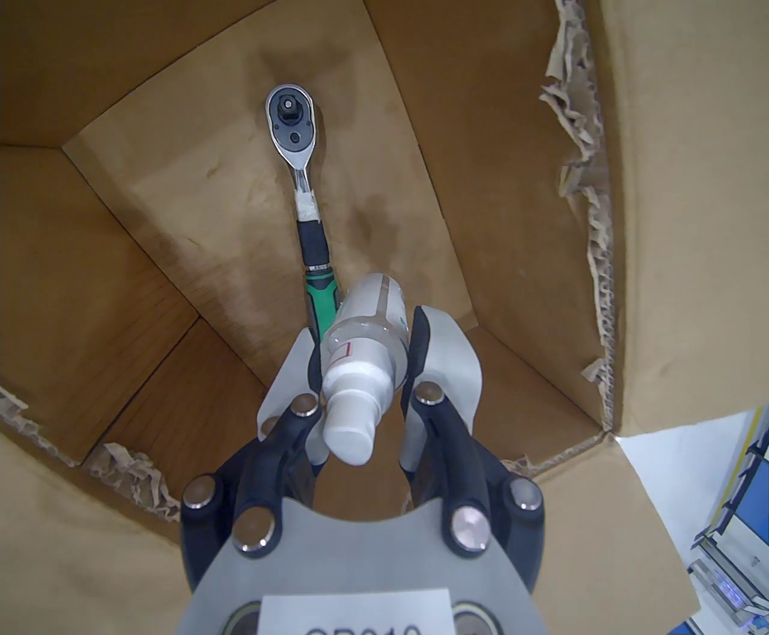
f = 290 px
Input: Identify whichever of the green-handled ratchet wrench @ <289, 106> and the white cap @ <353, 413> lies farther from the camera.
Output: green-handled ratchet wrench
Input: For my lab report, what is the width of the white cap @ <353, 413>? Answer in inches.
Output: 0.6
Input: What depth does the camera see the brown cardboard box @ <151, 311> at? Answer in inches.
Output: 7.7
